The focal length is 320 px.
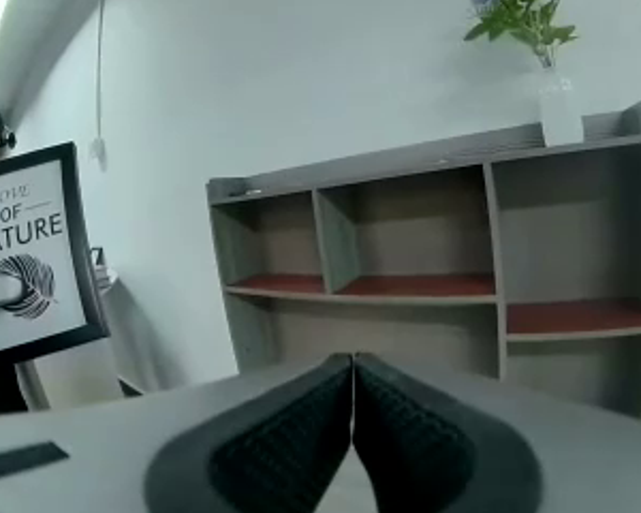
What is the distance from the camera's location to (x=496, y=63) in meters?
0.471

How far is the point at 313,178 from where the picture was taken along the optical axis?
0.739 metres

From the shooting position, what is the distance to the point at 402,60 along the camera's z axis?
1.849 ft

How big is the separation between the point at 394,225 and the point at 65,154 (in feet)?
1.873

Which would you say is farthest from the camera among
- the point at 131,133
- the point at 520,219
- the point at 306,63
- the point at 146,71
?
the point at 131,133

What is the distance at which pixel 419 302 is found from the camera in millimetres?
534

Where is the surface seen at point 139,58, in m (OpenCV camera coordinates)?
(-0.774, -0.780, 1.092)

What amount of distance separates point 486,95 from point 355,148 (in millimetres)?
293

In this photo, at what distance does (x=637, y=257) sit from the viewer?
0.420 m

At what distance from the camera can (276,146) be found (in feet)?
2.579

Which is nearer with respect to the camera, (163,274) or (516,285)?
(516,285)

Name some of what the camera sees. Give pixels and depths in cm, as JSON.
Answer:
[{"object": "shelf", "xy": [451, 270], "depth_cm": 61.7}]

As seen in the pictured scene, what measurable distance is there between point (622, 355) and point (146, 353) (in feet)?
5.663

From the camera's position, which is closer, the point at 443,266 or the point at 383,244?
the point at 443,266

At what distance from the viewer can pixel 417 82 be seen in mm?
560

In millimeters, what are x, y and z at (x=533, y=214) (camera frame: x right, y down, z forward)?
(382, -63, 508)

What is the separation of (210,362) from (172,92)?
0.968 m

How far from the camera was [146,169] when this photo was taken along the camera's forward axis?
1.164m
